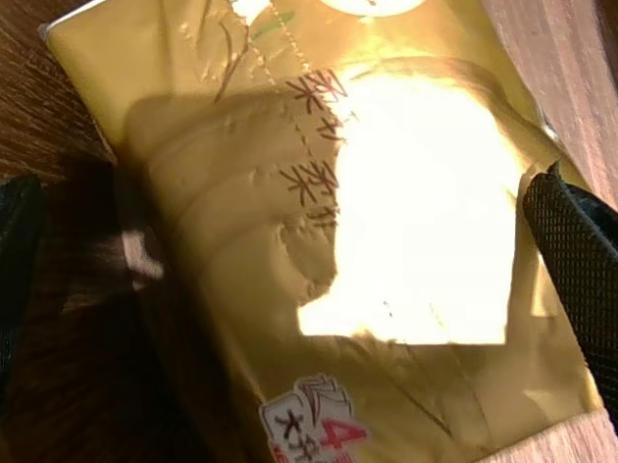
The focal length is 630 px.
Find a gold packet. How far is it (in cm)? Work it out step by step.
Position in the image: (313, 106)
Endpoints: (188, 288), (534, 103)
Size in the image = sqrt((534 - 188)^2 + (288 - 103)^2) = 392 px
Physical size: about 8.0 cm
Depth = focal length * physical size / size in the image = 630 * 8.0 / 392 = 12.9 cm
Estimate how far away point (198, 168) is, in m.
0.130
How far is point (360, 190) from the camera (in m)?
0.122
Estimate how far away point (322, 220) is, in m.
0.122
